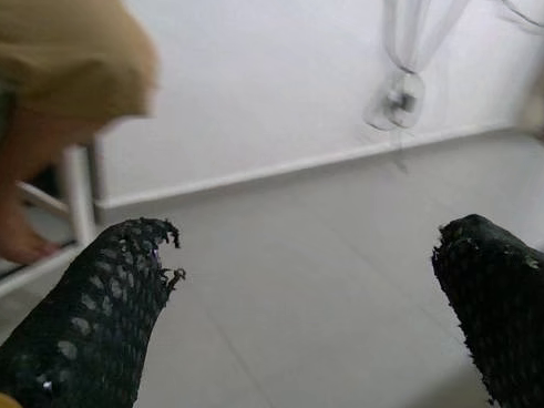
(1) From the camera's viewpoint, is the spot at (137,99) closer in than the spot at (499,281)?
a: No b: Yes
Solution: a
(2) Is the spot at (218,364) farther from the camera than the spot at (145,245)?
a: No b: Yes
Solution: b
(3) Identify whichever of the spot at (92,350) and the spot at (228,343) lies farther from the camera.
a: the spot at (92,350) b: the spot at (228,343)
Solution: b
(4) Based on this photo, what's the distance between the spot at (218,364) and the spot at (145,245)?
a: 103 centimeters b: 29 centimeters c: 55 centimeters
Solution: a
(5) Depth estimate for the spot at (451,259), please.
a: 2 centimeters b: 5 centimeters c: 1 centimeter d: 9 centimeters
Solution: d
